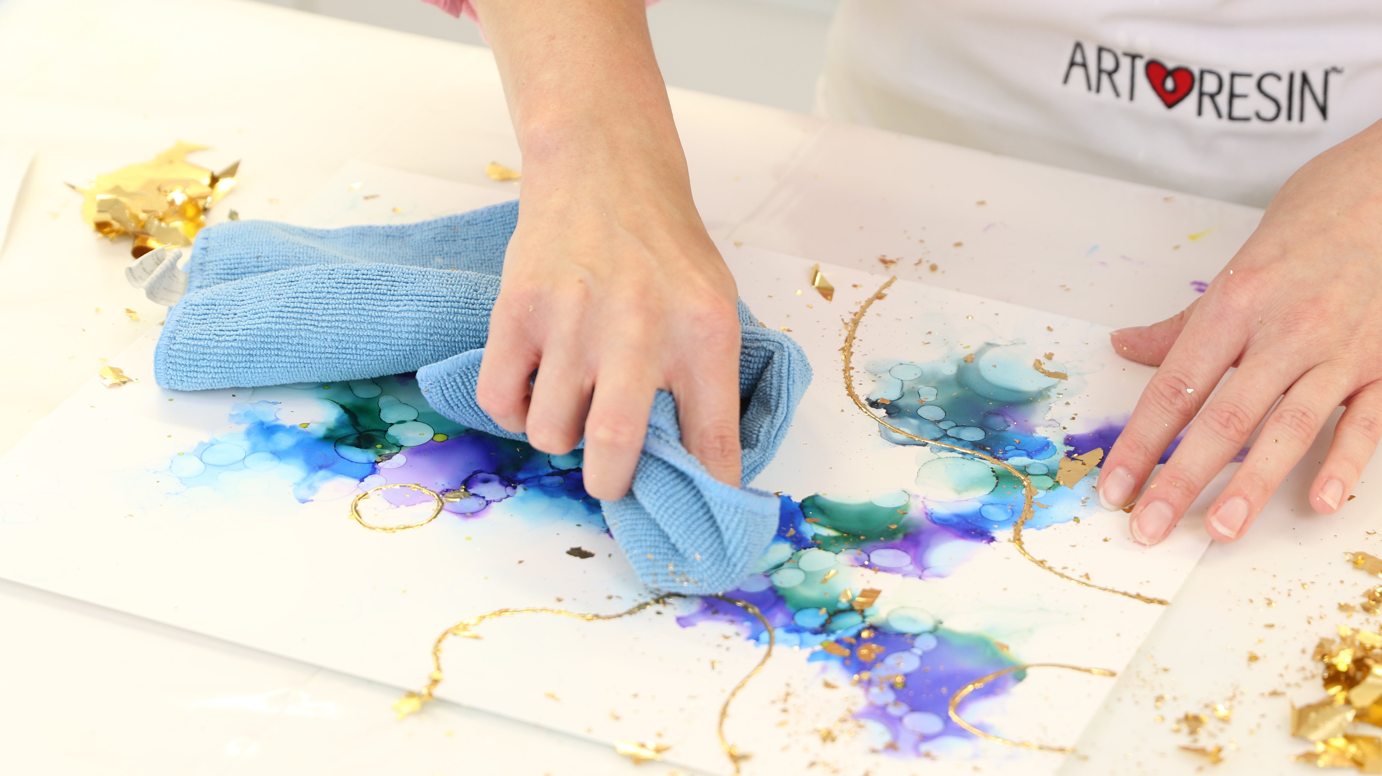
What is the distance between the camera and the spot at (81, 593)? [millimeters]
Depth: 623 mm.
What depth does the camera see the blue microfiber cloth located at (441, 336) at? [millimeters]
Close to 693 mm.
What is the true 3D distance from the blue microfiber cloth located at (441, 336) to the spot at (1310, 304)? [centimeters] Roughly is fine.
40 cm
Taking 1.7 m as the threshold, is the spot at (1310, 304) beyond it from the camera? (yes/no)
No
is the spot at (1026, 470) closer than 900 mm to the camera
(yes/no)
Yes
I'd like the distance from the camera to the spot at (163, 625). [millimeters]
Somewhere near 619 mm.
